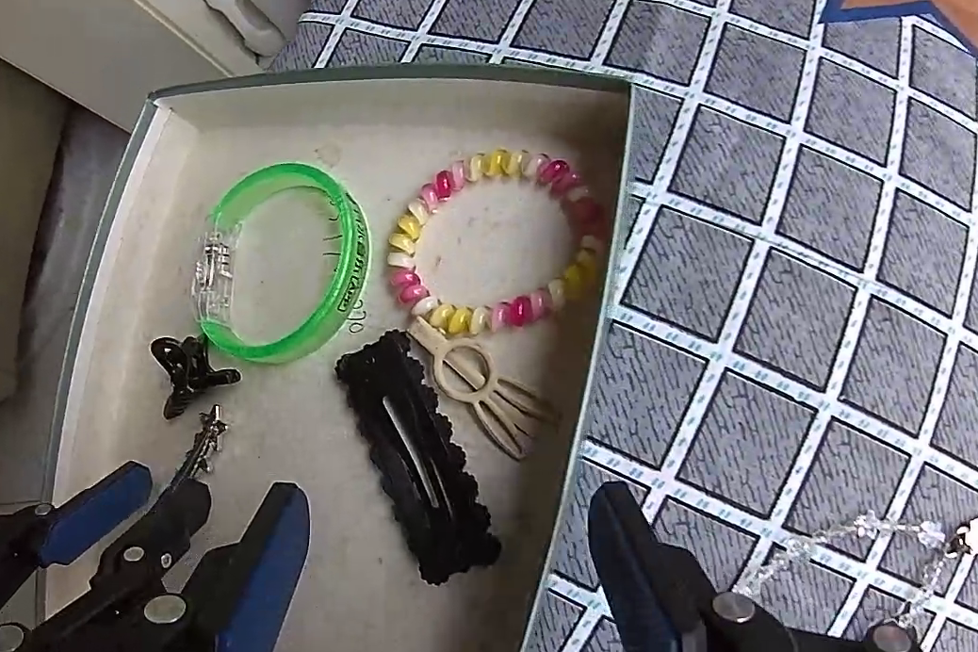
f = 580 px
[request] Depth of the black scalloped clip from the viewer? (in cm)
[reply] 18.5 centimeters
